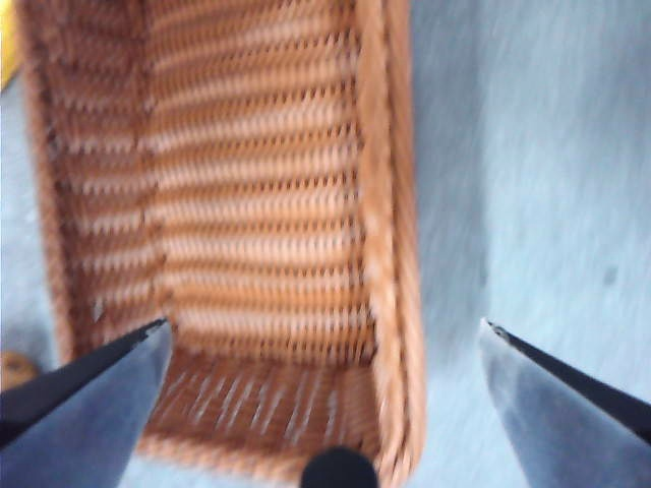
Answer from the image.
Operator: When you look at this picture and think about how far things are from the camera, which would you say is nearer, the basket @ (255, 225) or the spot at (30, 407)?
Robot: The spot at (30, 407).
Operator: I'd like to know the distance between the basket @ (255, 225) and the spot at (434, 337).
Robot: 11.5 centimetres.
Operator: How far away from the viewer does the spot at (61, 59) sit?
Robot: 22.3 centimetres.
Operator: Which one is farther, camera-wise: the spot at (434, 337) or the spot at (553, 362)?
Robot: The spot at (434, 337).
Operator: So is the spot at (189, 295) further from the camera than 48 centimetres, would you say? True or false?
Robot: False.
